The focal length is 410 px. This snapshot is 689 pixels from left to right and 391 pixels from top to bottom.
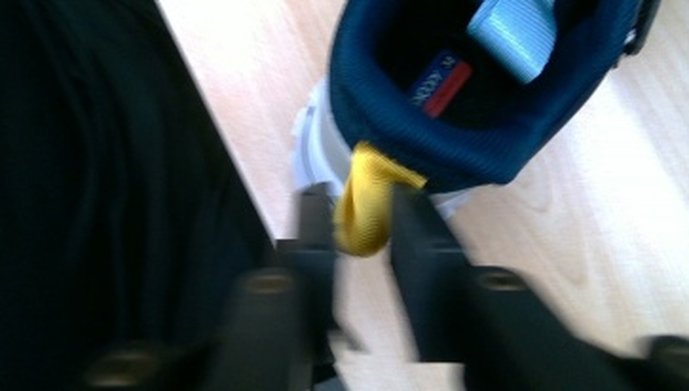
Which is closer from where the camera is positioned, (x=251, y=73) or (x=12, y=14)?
(x=251, y=73)

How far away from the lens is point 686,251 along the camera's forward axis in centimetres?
18.8

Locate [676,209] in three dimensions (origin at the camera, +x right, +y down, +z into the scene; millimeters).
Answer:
(146, 6, 188)

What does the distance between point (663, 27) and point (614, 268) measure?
108 millimetres

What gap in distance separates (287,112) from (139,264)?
0.433ft

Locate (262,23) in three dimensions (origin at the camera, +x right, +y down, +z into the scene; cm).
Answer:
(-3.9, -8.2, 19.3)

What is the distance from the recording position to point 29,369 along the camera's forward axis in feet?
0.729

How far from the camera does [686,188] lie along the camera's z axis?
187 millimetres

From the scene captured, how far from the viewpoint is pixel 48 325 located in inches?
8.85

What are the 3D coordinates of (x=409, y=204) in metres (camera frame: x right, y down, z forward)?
(0.014, 0.002, 0.093)

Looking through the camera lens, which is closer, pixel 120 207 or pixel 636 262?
pixel 636 262

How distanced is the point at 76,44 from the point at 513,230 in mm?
245

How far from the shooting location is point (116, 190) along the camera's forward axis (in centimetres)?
23.2

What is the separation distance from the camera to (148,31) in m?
0.203

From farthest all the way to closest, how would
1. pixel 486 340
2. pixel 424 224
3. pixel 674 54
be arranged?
pixel 674 54 > pixel 424 224 > pixel 486 340

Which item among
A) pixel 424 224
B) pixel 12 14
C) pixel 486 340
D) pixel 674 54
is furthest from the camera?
pixel 12 14

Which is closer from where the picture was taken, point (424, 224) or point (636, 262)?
point (424, 224)

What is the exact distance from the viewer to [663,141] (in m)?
0.186

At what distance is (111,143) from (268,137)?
101 mm

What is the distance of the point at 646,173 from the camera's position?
188mm

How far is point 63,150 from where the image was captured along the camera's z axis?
0.223 m

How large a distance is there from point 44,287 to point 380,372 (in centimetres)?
19.0

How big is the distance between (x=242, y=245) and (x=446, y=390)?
0.413ft
